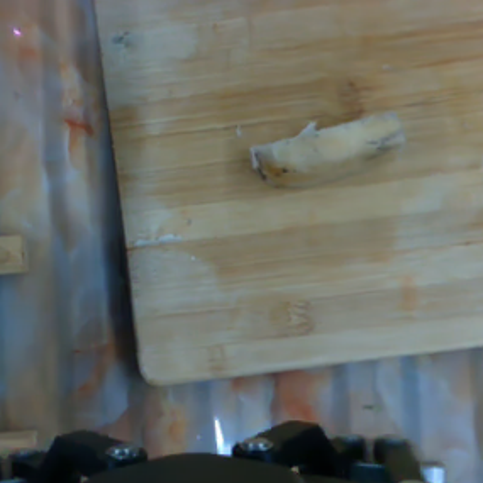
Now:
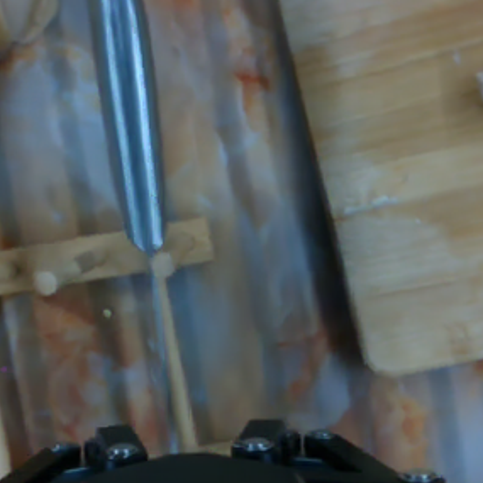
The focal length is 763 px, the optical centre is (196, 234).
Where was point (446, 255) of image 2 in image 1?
[215, 289]
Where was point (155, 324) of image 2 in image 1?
out of view
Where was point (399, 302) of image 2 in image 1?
[173, 324]
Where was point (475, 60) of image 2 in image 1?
[253, 135]
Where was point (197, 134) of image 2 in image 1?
[26, 165]
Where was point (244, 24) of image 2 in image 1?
[76, 79]
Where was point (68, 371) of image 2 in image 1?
out of view
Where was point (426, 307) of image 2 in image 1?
[194, 330]
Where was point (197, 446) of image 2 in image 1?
out of view
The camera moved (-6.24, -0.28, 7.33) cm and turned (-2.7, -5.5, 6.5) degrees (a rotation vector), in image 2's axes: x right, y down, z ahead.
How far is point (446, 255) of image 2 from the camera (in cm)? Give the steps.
Same point in image 1: (215, 289)
Lens distortion: small
Corrected for the turn = (215, 289) rotated by (2.7, 5.5, -6.5) degrees = (293, 247)
Parallax in x = 293 − 446 = -153 px
Pixels from centre = 293 − 196 = 97 px
Depth = (focal length × move right − pixels from centre × move ahead) ÷ parallax = (763 × (-6.24) − 97 × 7.33) ÷ (-153) = (-4761.12 − 711.01) ÷ (-153) = -5472.13 ÷ (-153) = 35.8 cm
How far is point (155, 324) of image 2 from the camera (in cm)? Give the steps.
Same point in image 1: out of view, so can't triangulate
Estimated depth ≈ 38.7 cm
